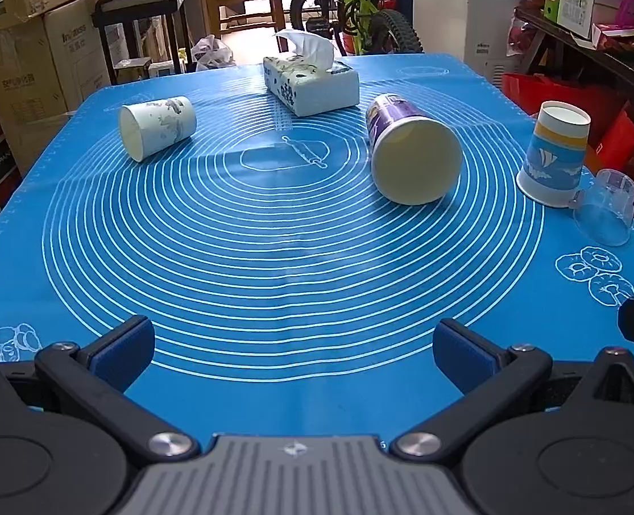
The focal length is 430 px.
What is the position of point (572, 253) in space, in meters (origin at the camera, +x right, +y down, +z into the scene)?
(0.217, 0.001, 0.314)

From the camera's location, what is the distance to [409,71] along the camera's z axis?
63.0 centimetres

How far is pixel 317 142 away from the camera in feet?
1.518

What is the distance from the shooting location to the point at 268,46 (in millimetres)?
2051

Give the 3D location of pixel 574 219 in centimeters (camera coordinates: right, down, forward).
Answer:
(24.2, -3.1, 34.5)

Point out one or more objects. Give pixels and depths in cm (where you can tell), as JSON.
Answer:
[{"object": "tissue box", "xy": [311, 85], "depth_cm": 48.6}, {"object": "purple paper cup", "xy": [413, 155], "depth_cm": 34.0}, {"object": "bicycle", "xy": [342, 1]}, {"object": "white patterned cup", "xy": [157, 127], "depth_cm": 42.8}, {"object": "clear plastic cup", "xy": [606, 213]}, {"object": "blue silicone mat", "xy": [285, 257], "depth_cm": 32.9}]

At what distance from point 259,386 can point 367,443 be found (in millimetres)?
193

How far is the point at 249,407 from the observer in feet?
0.776

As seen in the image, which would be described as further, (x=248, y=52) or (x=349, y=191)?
(x=248, y=52)

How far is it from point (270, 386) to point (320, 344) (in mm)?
43

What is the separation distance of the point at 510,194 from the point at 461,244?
0.323ft

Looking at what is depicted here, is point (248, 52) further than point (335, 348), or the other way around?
point (248, 52)

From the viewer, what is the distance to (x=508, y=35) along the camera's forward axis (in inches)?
51.09

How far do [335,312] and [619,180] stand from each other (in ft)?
0.946

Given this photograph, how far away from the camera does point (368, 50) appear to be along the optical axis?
40.20 inches

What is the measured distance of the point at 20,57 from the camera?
0.704m

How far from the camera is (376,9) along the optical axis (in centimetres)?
106.3

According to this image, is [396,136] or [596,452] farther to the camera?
[396,136]
